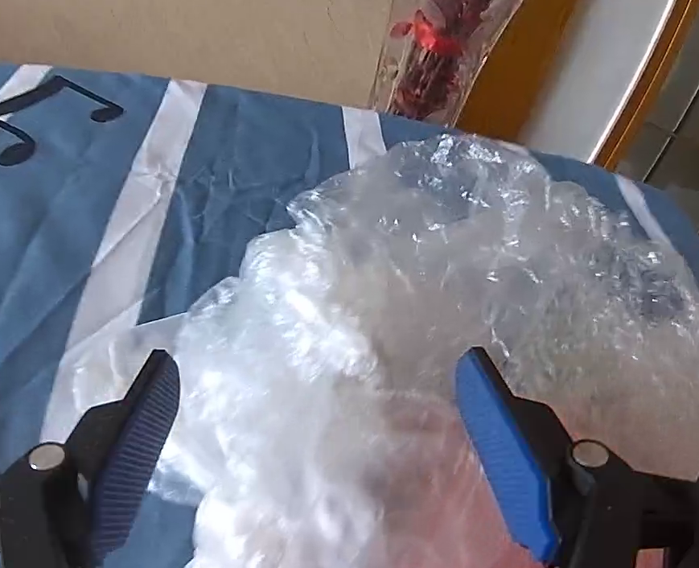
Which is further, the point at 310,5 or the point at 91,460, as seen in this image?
the point at 310,5

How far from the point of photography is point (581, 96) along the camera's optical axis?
0.77 meters

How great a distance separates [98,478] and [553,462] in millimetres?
76

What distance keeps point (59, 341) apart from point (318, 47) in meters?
0.63

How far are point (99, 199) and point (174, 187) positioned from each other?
42mm

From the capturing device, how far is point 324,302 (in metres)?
0.13

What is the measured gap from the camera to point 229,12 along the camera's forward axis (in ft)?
2.04

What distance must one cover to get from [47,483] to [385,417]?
0.08 m

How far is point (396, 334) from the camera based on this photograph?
0.440ft

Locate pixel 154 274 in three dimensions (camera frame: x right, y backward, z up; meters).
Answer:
(-0.088, -0.211, 0.003)

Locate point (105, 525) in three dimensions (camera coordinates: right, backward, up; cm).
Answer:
(-3.9, -6.7, -4.1)

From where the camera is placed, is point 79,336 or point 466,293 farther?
point 79,336

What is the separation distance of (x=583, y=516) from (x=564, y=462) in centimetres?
1.5

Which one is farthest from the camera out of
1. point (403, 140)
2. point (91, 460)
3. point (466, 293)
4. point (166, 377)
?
point (403, 140)

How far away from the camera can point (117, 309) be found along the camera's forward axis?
0.19 metres

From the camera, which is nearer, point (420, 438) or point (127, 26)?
point (420, 438)

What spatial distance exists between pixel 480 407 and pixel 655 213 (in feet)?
1.29

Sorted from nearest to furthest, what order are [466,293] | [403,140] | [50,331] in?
1. [466,293]
2. [50,331]
3. [403,140]

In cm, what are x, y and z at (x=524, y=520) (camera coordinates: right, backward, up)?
(3.1, -7.6, -4.2)

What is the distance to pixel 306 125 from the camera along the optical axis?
0.33m

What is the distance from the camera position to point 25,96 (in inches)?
10.72

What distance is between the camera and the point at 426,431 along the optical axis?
121 mm

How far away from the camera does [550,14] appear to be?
0.63m
